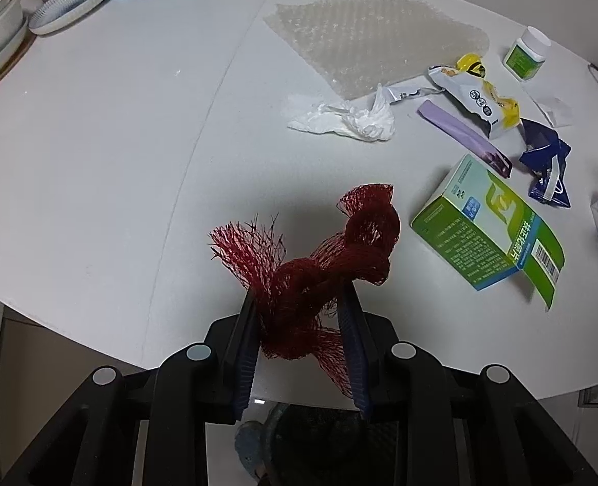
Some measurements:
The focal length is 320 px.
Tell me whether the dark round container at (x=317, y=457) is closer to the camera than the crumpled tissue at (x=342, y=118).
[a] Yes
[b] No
[b]
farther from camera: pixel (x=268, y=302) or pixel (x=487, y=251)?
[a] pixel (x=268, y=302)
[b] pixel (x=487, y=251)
[b]
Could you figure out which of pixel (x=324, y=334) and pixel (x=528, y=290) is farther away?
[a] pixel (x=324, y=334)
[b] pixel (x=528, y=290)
[b]
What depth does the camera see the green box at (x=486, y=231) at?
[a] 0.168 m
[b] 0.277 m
[a]
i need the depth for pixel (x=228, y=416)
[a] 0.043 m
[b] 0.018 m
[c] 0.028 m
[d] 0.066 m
[d]
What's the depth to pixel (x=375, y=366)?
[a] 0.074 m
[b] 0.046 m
[a]
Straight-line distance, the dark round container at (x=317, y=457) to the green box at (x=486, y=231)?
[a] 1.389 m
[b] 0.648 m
[b]
